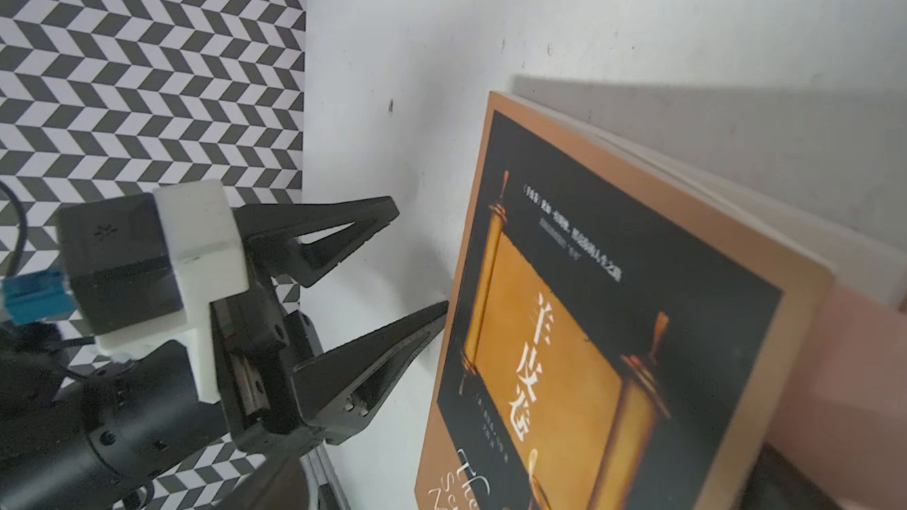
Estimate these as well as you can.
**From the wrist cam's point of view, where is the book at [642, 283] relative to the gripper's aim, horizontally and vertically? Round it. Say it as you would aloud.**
four centimetres to the right / three centimetres up

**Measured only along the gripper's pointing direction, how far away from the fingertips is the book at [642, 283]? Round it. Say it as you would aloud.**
two centimetres

